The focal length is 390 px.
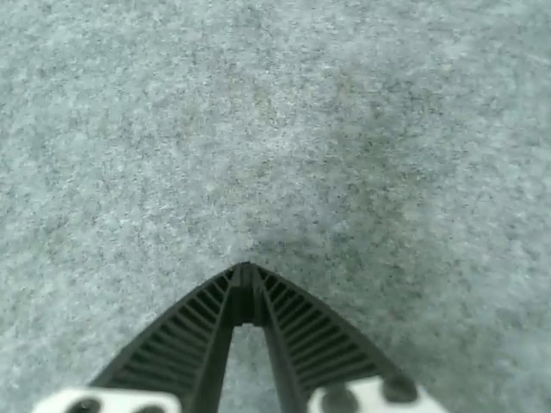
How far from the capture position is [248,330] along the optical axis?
147 mm

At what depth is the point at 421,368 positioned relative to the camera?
139 mm

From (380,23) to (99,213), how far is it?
0.152 meters

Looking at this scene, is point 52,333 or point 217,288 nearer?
point 217,288

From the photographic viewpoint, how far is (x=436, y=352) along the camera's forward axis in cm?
14.0

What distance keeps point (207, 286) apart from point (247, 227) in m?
0.045

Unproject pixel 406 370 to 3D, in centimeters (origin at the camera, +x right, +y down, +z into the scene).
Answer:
(4.7, 5.8, 13.9)

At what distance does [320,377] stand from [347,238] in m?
0.078

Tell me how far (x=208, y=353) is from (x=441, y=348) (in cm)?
9.2

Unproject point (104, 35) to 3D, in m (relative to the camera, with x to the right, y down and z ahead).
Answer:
(-0.082, -0.084, 0.190)

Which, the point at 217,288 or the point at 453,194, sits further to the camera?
the point at 453,194

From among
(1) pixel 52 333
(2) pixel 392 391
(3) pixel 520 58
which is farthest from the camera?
(3) pixel 520 58

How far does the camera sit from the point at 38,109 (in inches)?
7.05

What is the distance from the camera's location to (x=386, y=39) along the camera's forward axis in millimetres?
179

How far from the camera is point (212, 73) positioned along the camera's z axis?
0.179 m

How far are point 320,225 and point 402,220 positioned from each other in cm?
3.2

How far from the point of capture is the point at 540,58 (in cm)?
17.2

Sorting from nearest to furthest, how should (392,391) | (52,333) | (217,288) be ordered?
(392,391), (217,288), (52,333)

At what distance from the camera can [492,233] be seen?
15.1cm

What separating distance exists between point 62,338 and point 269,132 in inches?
4.57

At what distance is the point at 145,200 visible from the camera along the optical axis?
164 mm

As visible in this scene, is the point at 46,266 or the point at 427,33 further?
the point at 427,33

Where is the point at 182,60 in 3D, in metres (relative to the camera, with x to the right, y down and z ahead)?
(-0.042, -0.069, 0.182)
